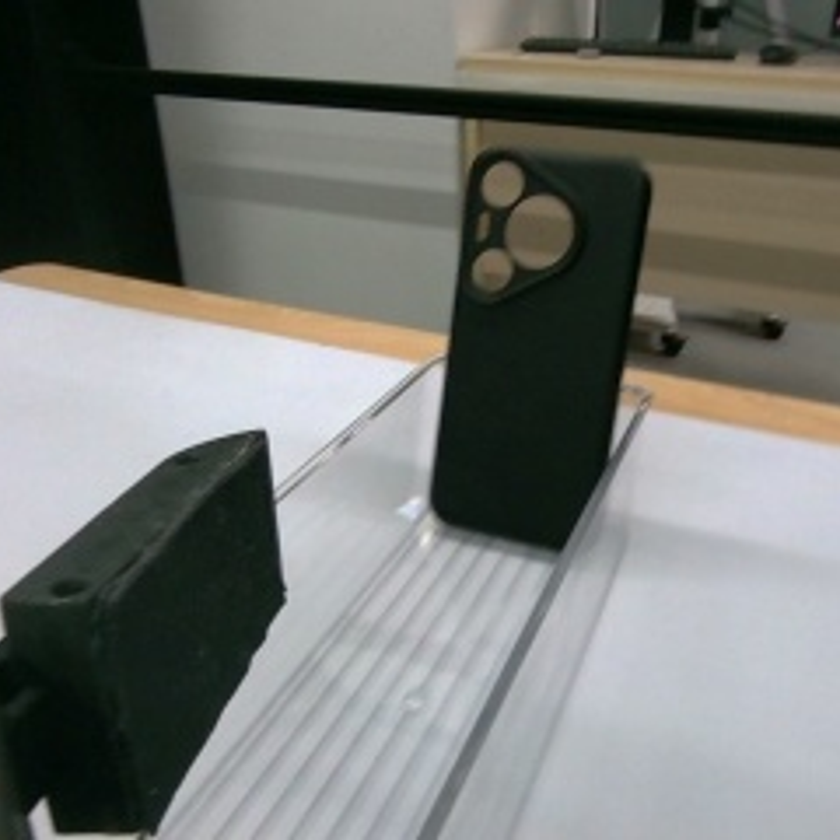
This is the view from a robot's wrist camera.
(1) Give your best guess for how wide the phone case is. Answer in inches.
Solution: Around 2.9 inches.
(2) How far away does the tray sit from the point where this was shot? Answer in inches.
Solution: Around 11.0 inches.
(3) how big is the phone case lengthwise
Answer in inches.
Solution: Around 6.3 inches.
